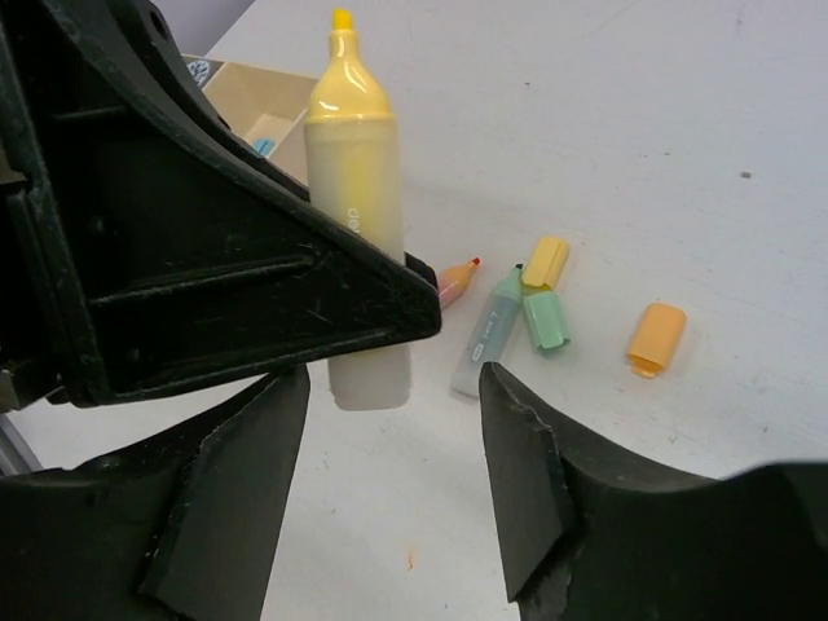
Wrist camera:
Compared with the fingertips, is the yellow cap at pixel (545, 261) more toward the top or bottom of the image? top
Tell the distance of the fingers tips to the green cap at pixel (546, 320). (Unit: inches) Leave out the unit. 8
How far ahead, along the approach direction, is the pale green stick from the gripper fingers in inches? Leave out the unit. 5
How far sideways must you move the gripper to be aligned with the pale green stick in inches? right by 2
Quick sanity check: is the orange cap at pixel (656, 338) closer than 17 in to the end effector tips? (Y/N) Y
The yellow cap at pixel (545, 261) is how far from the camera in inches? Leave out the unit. 14
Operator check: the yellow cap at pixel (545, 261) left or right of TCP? right
